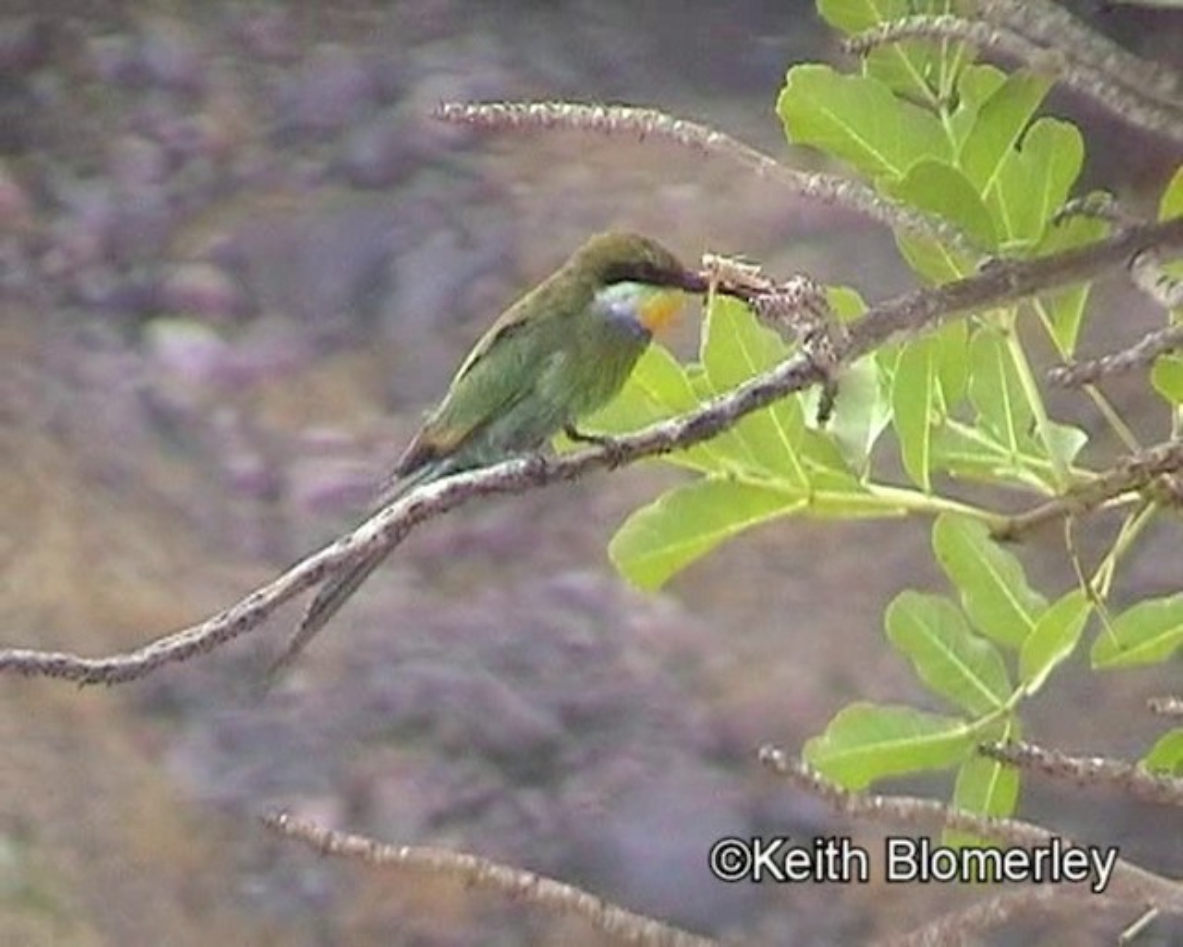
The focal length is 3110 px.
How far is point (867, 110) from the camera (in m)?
0.894
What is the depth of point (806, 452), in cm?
93.0
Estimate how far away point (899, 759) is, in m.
0.941
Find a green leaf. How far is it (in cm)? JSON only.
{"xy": [694, 526], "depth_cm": 95.4}
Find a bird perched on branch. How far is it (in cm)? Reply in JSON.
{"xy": [529, 380], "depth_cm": 109.6}
